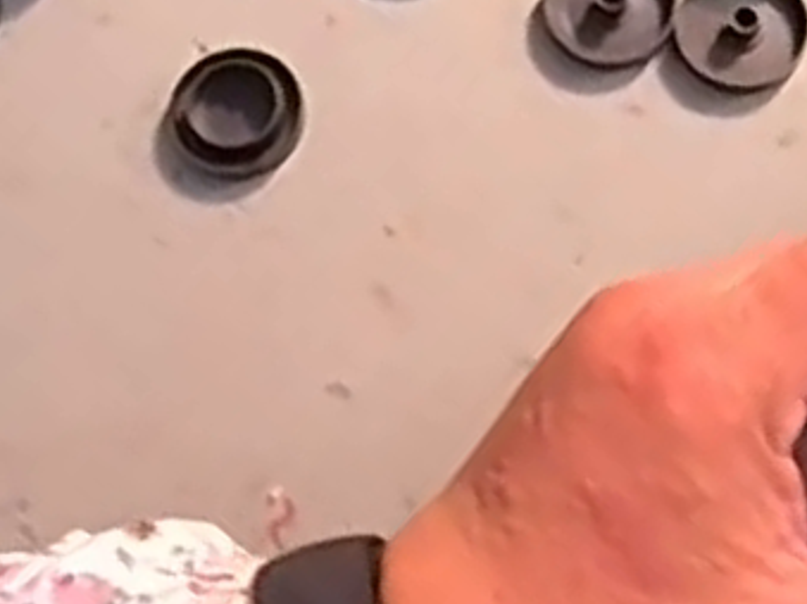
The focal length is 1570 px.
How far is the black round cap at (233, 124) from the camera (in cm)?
39.8
